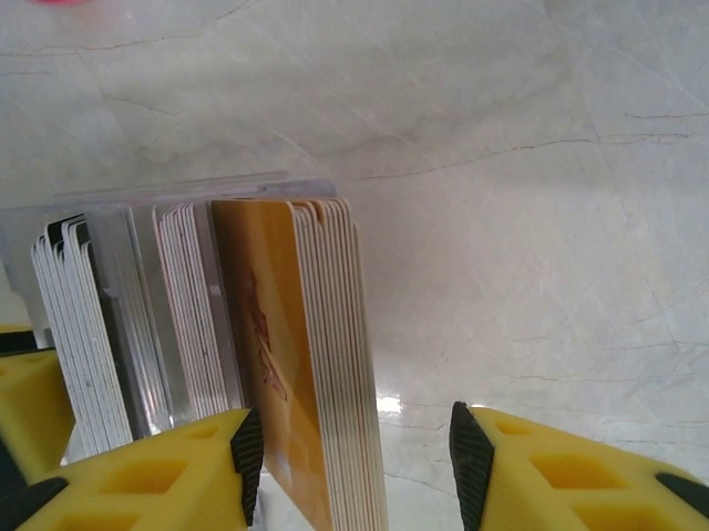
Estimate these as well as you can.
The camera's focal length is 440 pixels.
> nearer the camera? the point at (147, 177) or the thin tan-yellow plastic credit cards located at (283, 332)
the thin tan-yellow plastic credit cards located at (283, 332)
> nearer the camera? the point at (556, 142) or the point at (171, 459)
the point at (171, 459)
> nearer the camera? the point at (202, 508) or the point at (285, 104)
the point at (202, 508)
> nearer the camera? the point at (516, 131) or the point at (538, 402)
the point at (516, 131)
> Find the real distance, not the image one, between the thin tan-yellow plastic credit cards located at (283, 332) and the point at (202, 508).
around 0.042 metres
